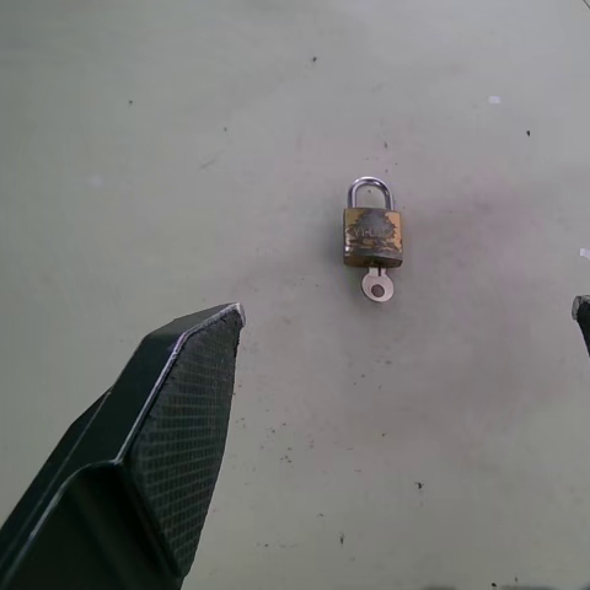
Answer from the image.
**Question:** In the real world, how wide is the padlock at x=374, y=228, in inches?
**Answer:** About 0.9 in.

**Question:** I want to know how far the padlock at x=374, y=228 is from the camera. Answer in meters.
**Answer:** About 0.199 m.

